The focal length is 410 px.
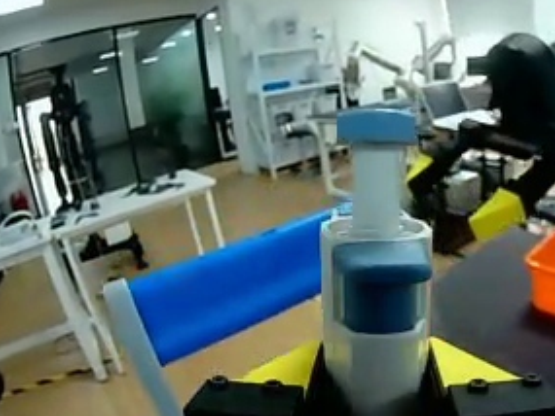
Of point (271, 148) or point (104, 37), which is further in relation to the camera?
point (104, 37)

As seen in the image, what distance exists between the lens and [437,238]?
245.2cm

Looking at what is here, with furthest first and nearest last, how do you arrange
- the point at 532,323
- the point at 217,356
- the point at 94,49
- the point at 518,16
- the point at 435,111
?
the point at 94,49 > the point at 518,16 > the point at 435,111 > the point at 217,356 > the point at 532,323

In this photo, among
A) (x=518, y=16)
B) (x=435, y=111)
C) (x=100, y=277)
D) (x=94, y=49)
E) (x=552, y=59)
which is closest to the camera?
(x=552, y=59)

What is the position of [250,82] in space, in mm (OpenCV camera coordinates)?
(-362, -1481, 4791)

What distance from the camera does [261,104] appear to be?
4.559 m

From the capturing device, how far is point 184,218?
3922 millimetres

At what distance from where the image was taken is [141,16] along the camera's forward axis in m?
5.243

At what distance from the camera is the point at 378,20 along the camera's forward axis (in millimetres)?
5278

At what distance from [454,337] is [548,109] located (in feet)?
1.294

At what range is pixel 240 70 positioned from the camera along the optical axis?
4772 mm

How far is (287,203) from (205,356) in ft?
6.854

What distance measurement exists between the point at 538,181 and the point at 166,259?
118.90 inches

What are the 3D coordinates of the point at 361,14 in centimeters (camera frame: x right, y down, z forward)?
(105.7, -266.6, 516.1)

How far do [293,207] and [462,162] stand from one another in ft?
4.917

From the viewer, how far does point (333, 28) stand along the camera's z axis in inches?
192.26

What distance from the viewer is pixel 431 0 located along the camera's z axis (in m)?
5.621

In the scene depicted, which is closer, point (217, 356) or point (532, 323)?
point (532, 323)

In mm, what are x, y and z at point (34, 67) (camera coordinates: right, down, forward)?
(-3442, -1801, 4716)

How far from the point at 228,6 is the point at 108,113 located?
224.7 centimetres

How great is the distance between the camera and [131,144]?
18.244ft

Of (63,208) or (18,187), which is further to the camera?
(18,187)

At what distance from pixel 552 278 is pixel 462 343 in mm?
164
